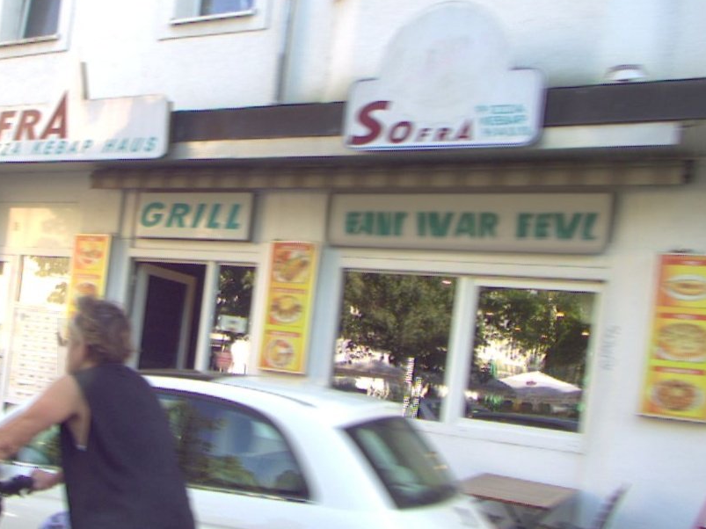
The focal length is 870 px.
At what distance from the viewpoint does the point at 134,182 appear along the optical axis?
8.98 metres

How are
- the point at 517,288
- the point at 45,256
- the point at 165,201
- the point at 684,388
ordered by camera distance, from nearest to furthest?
the point at 684,388 → the point at 517,288 → the point at 165,201 → the point at 45,256

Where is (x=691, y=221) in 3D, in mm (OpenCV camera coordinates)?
(2476, -271, 7338)

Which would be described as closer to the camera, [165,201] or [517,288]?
[517,288]

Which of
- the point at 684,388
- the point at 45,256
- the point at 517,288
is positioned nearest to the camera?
the point at 684,388

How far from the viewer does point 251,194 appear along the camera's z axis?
8.81m

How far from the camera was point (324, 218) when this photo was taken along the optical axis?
331 inches

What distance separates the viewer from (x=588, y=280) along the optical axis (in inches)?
298

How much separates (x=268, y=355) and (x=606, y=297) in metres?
2.91

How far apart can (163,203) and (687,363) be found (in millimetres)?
5021

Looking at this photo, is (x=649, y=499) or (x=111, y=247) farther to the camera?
(x=111, y=247)

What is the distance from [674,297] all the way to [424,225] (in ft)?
6.67

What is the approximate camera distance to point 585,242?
7.53 m

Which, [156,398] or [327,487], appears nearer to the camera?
[156,398]

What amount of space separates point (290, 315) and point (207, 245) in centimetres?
129

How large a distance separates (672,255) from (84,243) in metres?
5.64

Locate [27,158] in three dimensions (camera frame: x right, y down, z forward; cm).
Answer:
(-324, -105, 843)

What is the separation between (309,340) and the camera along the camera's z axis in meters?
8.18

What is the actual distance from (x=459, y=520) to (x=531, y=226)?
4335mm

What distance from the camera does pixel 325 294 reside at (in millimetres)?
8341

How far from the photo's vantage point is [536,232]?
302 inches

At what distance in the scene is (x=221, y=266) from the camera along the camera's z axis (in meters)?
8.89

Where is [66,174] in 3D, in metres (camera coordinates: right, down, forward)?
(-3.25, -1.03, 9.68)
